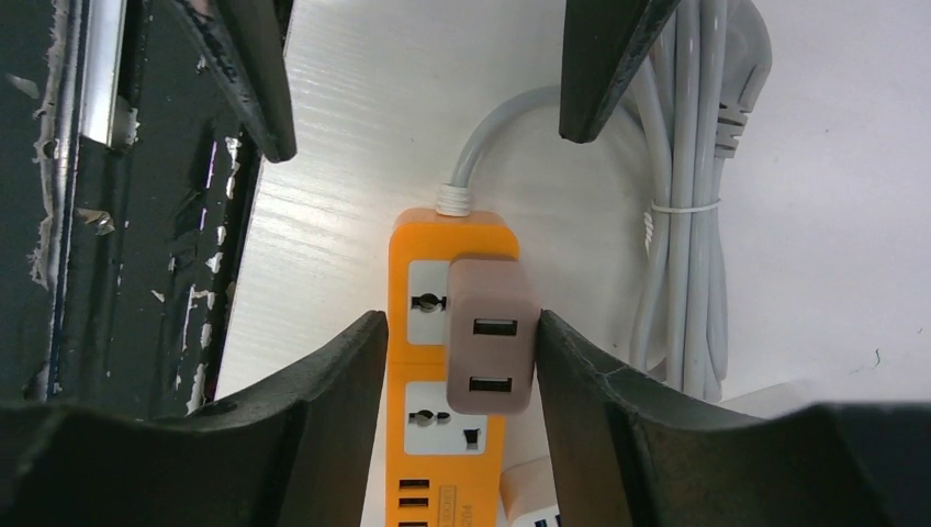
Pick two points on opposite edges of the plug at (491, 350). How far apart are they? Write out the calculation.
Actual size: about 4.9 cm
Edge pixels: (490, 413), (494, 259)
Apparent size = sqrt((494 - 490)^2 + (413 - 259)^2) = 154 px
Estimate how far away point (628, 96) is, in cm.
19.4
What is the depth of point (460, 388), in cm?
14.0
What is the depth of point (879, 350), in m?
0.235
